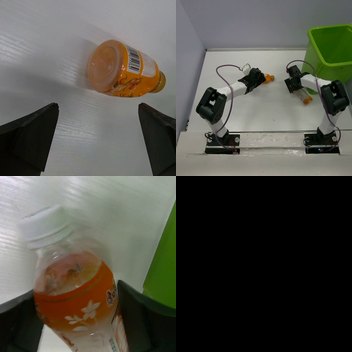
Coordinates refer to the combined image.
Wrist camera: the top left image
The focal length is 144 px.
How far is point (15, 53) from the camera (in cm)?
15.7
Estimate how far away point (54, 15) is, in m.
0.169
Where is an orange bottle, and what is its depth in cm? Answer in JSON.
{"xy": [123, 69], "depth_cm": 14.4}
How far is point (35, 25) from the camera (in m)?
0.162
